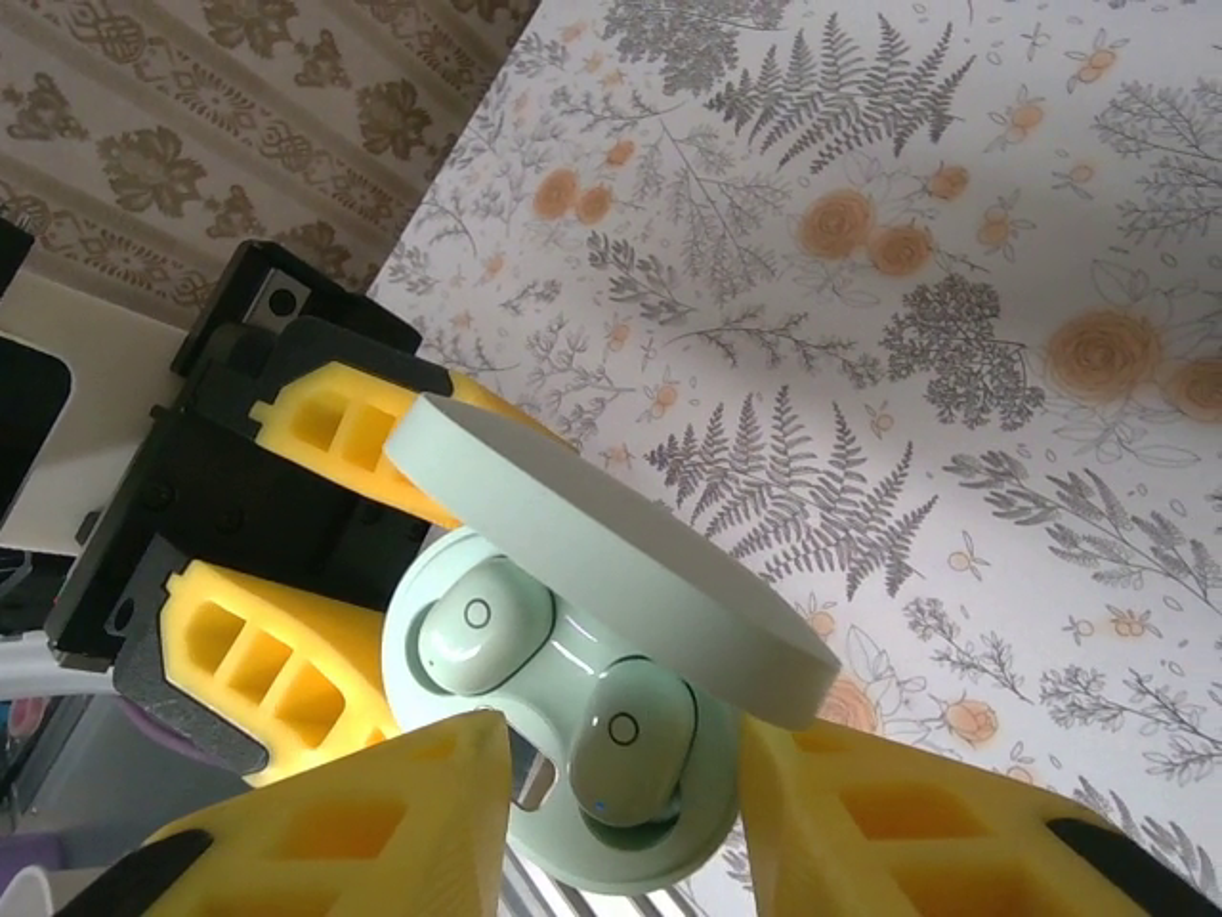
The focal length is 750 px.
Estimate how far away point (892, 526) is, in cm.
34.2
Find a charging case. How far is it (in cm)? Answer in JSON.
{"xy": [638, 583], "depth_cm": 6.9}
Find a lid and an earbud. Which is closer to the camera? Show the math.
Lid: at (579, 530), depth ≈ 7.2 cm
Earbud: at (482, 631), depth ≈ 10.4 cm
Depths: 7.2 < 10.4
Answer: lid
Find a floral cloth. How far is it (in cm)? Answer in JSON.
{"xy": [860, 277], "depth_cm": 38.3}
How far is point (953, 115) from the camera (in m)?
0.38
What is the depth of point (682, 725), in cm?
9.5
